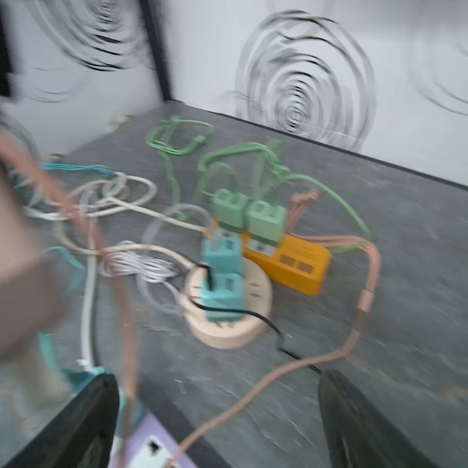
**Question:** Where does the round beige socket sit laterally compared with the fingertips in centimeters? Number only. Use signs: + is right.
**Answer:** 1.3

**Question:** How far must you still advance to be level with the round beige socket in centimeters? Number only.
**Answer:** 13.5

